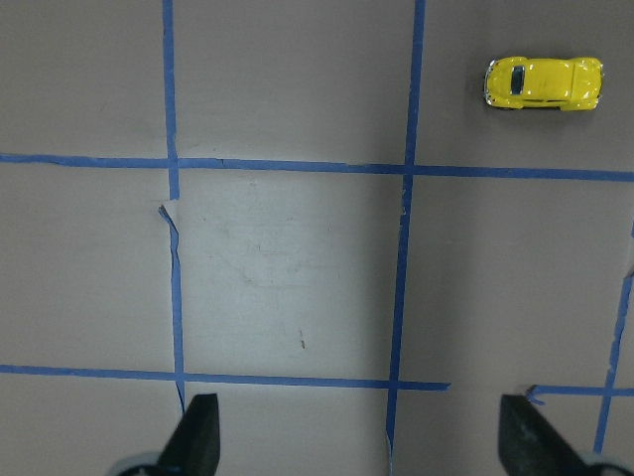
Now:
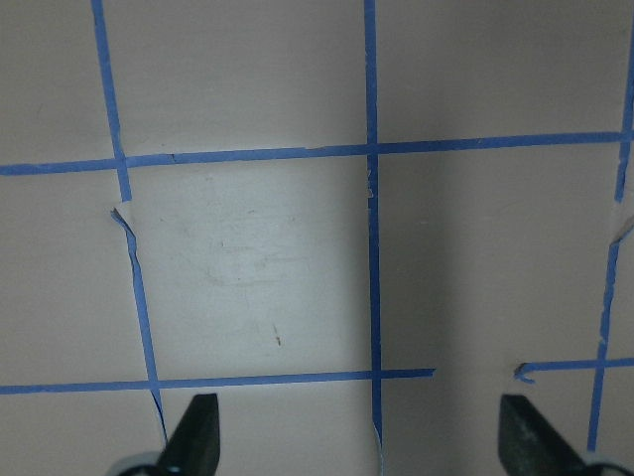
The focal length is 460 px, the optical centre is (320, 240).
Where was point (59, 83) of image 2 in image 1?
[123, 85]
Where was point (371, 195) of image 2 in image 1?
[404, 212]
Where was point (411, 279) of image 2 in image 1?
[434, 295]
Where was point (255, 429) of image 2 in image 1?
[271, 429]
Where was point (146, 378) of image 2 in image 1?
[172, 369]
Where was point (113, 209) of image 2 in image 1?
[161, 205]
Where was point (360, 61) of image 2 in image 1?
[405, 88]
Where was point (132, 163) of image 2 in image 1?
[183, 164]
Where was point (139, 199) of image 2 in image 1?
[186, 198]
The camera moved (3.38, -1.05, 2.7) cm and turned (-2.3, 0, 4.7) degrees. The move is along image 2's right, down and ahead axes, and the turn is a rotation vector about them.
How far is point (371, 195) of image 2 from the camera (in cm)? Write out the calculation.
In image 1: (404, 212)
Lens distortion: small
Without the rotation = (404, 212) rotated by (2.3, 0, -4.7) degrees = (401, 187)
Parallax in x = 401 − 371 = 30 px
Pixels from centre = 401 − 320 = 81 px
Depth = (focal length × move right − pixels from centre × move ahead) ÷ parallax = (460 × 3.38 − 81 × 2.7) ÷ 30 = (1554.8 − 218.7) ÷ 30 = 1336.1 ÷ 30 = 44.5 cm
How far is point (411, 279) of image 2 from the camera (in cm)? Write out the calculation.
In image 1: (434, 295)
Lens distortion: small
Without the rotation = (434, 295) rotated by (2.3, 0, -4.7) degrees = (437, 267)
Parallax in x = 437 − 411 = 26 px
Pixels from centre = 437 − 320 = 117 px
Depth = (focal length × move right − pixels from centre × move ahead) ÷ parallax = (460 × 3.38 − 117 × 2.7) ÷ 26 = (1554.8 − 315.9) ÷ 26 = 1238.9 ÷ 26 = 47.7 cm
